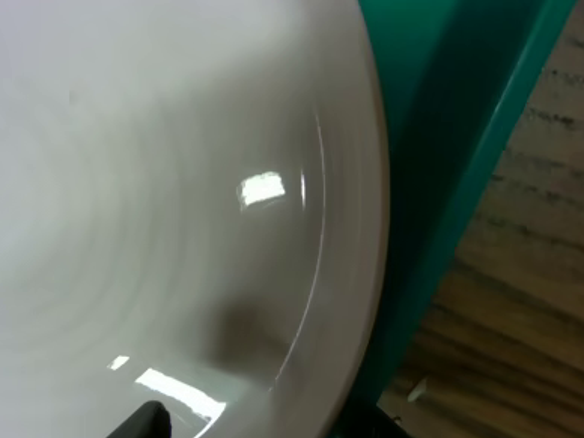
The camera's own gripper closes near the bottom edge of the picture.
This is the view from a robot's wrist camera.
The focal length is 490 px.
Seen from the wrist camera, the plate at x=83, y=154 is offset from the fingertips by 4 cm left.
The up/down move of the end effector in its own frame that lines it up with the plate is 5 cm up.
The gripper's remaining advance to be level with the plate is 4 cm.
